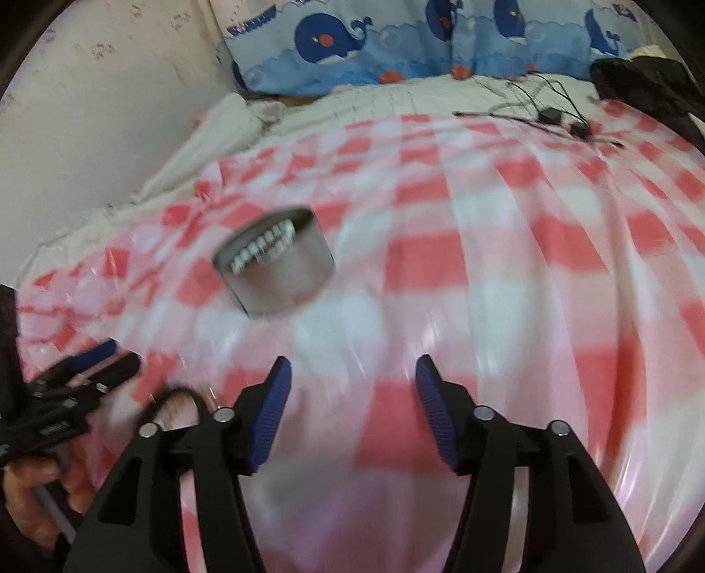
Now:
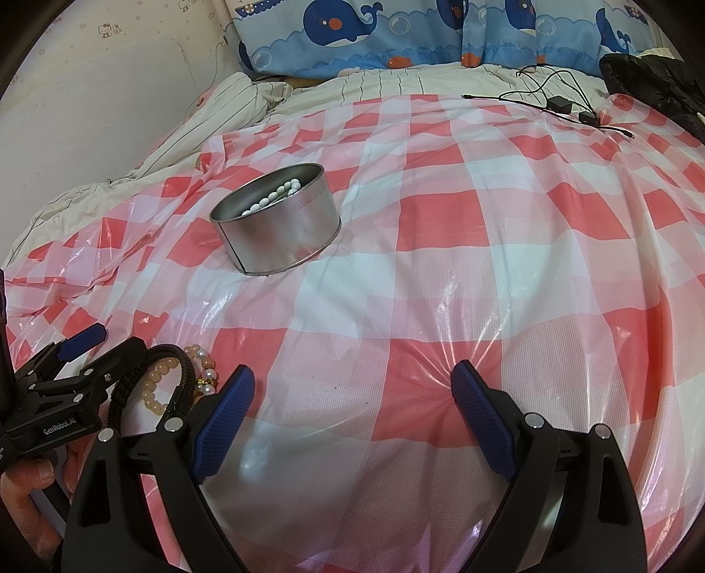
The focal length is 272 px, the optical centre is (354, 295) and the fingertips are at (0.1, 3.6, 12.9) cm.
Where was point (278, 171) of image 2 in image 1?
[273, 213]
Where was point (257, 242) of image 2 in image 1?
[258, 288]
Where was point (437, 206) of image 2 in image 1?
[422, 246]
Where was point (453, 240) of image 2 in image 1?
[435, 282]
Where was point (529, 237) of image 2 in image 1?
[507, 276]
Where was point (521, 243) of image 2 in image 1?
[499, 282]
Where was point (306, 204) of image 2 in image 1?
[301, 252]
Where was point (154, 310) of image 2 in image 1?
[165, 349]
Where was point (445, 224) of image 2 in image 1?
[428, 265]
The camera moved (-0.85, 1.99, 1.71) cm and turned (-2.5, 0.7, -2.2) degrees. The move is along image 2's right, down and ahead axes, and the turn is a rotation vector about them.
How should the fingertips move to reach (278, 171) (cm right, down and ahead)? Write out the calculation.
Match in image 1: (273, 213)
Lens distortion: too large to triangulate
Estimated depth ≈ 22.8 cm
Right of the camera ≈ -7.1 cm
Down from the camera ≈ -11.6 cm
From the fingertips = (right, down, depth) − fingertips = (-7.1, -11.6, 22.8) − (0.1, 3.6, 12.9) = (-7.2, -15.2, 9.9) cm
Between the fingers? no
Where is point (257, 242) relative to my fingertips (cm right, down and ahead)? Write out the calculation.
Match in image 1: (258, 288)
Lens distortion: too large to triangulate
Estimated depth ≈ 17.5 cm
Right of the camera ≈ -6.6 cm
Down from the camera ≈ -3.6 cm
From the fingertips = (right, down, depth) − fingertips = (-6.6, -3.6, 17.5) − (0.1, 3.6, 12.9) = (-6.7, -7.2, 4.6) cm
Between the fingers? no
